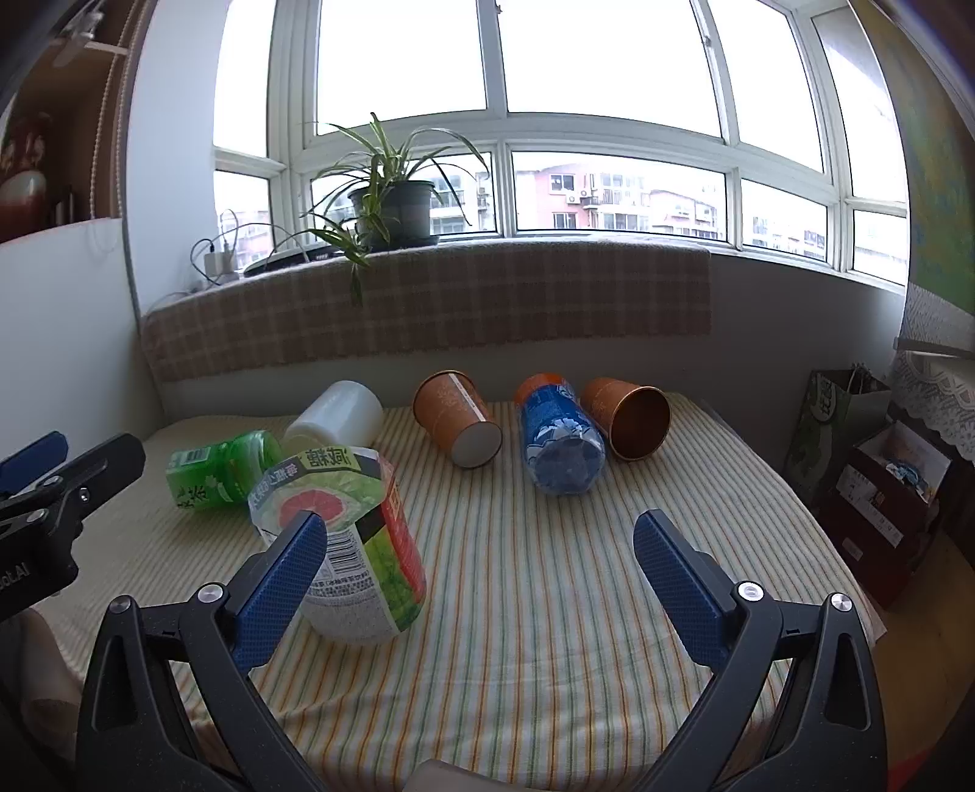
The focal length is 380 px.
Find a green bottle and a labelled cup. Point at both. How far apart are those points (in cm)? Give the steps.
Green bottle: pixel (218, 474), depth ≈ 27.2 cm
Labelled cup: pixel (448, 405), depth ≈ 34.9 cm
Offset in the image plane ≈ 21.4 cm
Depth offset = 34.9 - 27.2 = 7.7 cm
Total distance = sqrt(offset in the image plane^2 + depth offset^2) = sqrt(21.4^2 + 7.7^2) = 22.7 cm
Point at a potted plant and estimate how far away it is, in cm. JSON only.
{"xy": [390, 205], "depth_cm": 53.2}
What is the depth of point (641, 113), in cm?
95.2
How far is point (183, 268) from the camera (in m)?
0.562
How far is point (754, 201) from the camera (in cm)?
103.6
